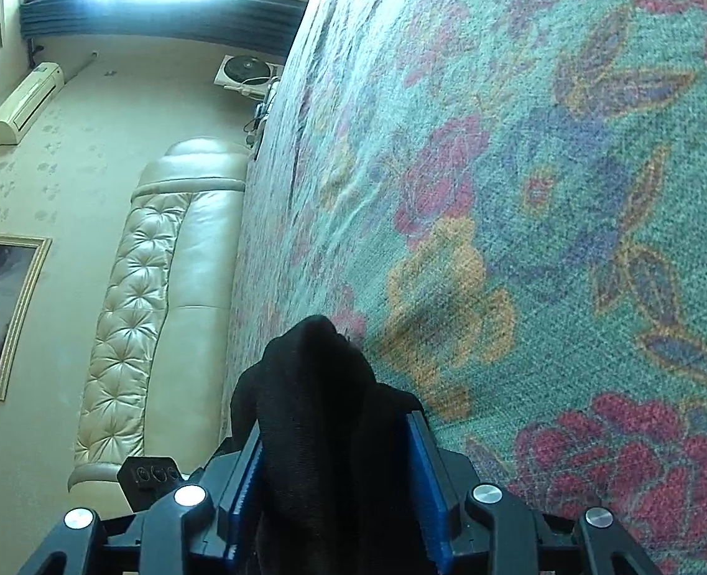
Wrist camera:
How far is the bedspread at pixel (x=589, y=235) to the cream headboard at pixel (x=153, y=297)? 1553 millimetres
What distance separates the bedspread at pixel (x=589, y=235) from the camera? 76 millimetres
am i right that point (x=517, y=70) is further from camera than the cream headboard at pixel (x=153, y=297)
True or false? False
Report the point-to-point distance between point (x=73, y=203) and point (x=61, y=495). 1544 millimetres
Give me the depth of point (x=121, y=364). 1231 millimetres
I want to know how far point (x=73, y=203) is from the camera. 1716 millimetres
How far away from the viewer does point (x=581, y=235) sit? 78 millimetres
I'd like the distance from the camera to point (x=61, y=495). 1076 millimetres
